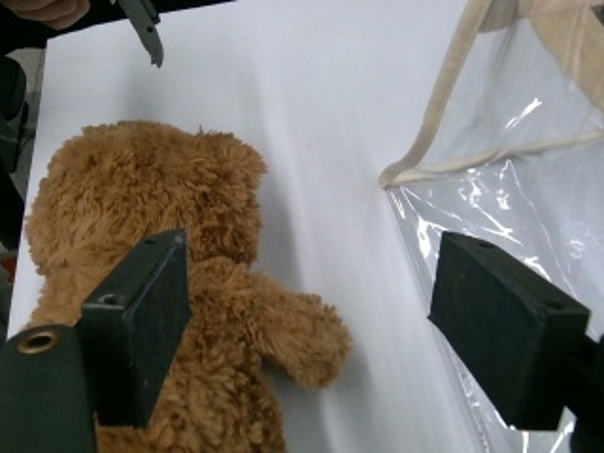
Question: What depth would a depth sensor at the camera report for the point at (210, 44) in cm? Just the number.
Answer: 43.2

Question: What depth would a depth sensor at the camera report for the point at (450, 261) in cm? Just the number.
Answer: 9.6

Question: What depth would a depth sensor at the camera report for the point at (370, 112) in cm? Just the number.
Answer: 38.3

